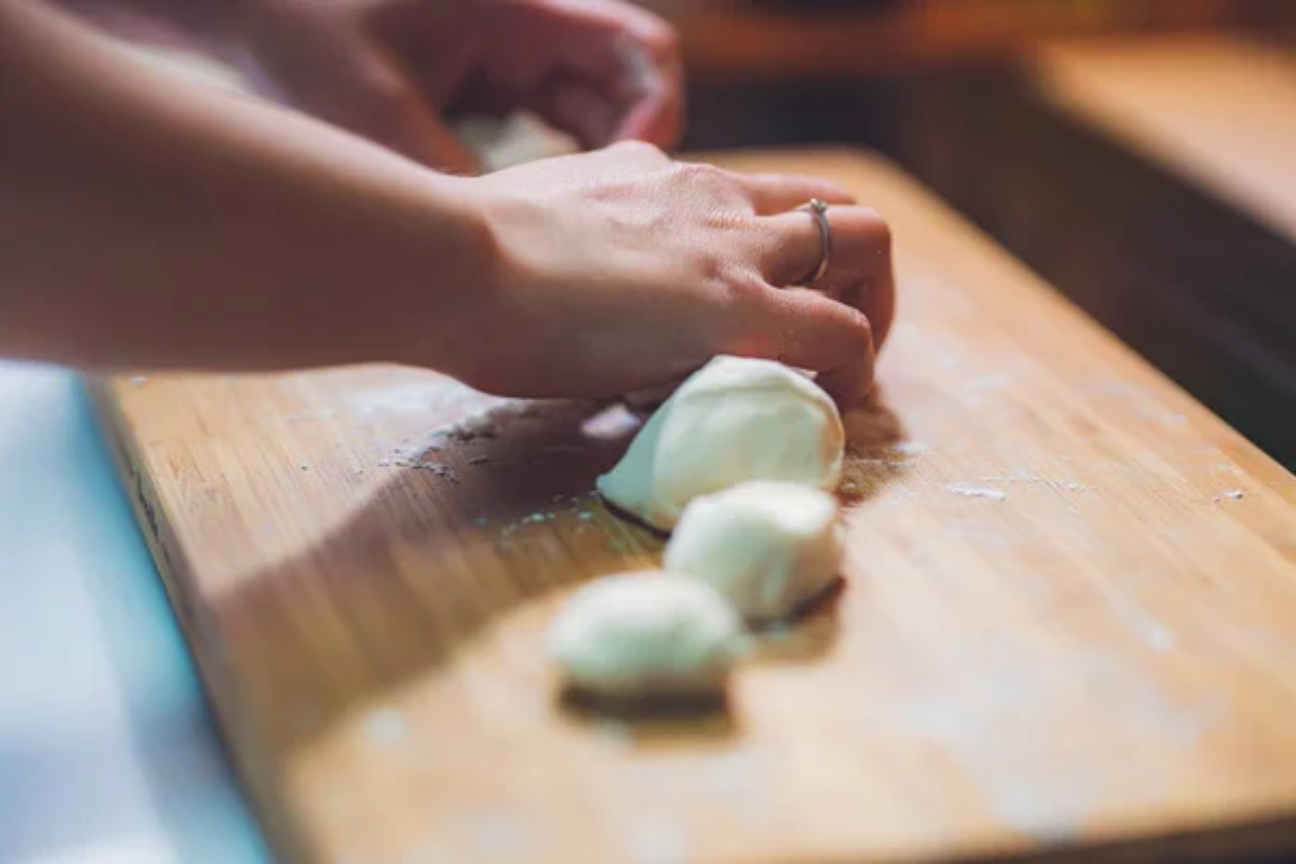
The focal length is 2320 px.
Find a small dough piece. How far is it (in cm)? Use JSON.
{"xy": [729, 439], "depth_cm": 46.8}
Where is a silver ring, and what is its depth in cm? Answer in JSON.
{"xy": [824, 238], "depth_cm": 51.8}
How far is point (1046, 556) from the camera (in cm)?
46.4
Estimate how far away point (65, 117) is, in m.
0.41
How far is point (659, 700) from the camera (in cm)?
41.6
